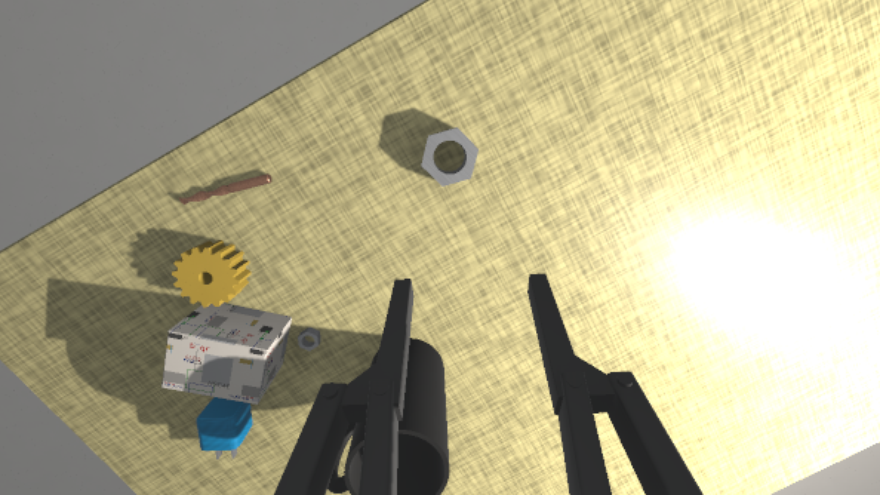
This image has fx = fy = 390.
### How far does the drill bit sit to either side of the jaws?
17.6 cm left

### Check whether the end effector's approach axis comes within 4 cm of the nut seen at (x=462, y=171).
yes

### Quick one: is the spot at (x=615, y=62) leftward of the tool tip?
no

### Before grasping the box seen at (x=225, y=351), does the gripper need to go left?
yes

